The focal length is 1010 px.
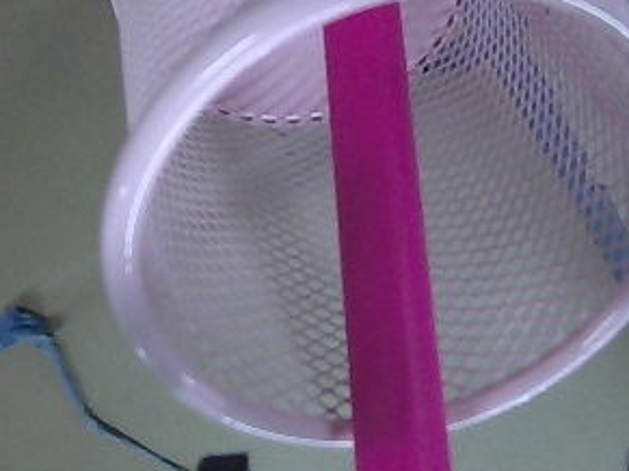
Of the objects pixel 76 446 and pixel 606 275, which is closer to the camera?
pixel 606 275

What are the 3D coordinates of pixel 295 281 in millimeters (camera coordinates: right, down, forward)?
(-4, 9, 193)

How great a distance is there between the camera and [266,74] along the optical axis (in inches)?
9.08

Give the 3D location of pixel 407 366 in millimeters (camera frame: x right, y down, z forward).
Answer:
(13, 19, 147)

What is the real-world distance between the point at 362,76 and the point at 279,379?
0.176 ft

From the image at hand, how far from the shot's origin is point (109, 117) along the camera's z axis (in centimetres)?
23.6

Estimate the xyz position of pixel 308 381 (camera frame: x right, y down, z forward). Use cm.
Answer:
(-0.1, 2.5, 17.4)

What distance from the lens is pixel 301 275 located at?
19.5 cm

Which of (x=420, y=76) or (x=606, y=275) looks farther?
(x=420, y=76)

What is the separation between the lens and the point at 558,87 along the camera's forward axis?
0.604ft

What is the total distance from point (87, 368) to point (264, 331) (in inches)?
4.76

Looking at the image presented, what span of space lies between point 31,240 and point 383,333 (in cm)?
13.3

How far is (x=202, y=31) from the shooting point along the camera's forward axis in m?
0.133

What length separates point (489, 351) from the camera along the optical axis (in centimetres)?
17.8

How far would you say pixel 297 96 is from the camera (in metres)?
0.237

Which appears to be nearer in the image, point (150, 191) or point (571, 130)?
point (150, 191)

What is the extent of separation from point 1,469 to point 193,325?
0.545 feet

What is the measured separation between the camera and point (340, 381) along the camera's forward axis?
0.177 metres

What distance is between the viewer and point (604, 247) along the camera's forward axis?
0.170m

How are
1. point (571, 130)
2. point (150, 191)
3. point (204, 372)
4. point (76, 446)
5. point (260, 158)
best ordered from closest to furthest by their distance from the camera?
point (150, 191) → point (204, 372) → point (571, 130) → point (260, 158) → point (76, 446)

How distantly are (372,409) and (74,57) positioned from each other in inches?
4.62

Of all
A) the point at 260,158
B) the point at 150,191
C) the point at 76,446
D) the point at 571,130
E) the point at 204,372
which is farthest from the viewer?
the point at 76,446

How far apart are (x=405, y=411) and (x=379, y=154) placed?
3.8cm
